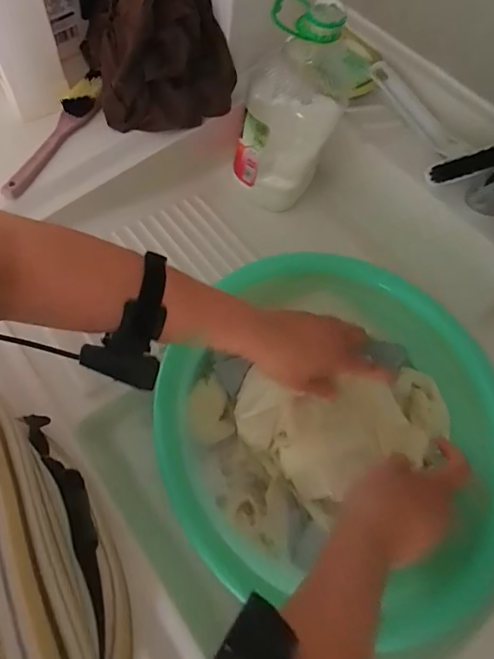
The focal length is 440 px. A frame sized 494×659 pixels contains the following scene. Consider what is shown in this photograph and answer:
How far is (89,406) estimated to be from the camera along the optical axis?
18.44 inches

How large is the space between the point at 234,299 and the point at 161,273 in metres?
0.077

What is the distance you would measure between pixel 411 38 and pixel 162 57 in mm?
360

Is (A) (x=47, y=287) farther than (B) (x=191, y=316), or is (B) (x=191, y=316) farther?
(B) (x=191, y=316)

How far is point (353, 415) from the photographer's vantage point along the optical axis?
0.516 m

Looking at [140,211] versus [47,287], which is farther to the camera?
[140,211]

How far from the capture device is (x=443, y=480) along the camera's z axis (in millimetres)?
473

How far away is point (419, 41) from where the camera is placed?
1.990ft

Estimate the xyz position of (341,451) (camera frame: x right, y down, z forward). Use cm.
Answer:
(8.5, 11.3, 50.6)

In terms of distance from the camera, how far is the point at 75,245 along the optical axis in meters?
0.334

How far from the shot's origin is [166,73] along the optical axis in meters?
0.503

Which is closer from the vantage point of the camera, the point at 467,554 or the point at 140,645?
the point at 140,645

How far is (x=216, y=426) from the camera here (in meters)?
0.506

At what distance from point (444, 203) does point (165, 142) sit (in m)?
0.375

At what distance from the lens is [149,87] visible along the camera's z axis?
50.3 cm

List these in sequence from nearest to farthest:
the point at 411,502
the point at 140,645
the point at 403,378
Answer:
the point at 140,645 → the point at 411,502 → the point at 403,378

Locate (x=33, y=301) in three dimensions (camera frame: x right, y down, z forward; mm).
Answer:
(-166, -24, 319)

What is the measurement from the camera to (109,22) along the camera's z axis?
489 mm

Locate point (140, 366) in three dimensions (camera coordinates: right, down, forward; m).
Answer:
(-0.100, 0.027, 0.393)

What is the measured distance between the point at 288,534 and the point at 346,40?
617mm

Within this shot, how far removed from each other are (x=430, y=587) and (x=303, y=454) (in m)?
0.139

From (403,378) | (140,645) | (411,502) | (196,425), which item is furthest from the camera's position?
(403,378)

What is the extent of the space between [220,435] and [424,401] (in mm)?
237
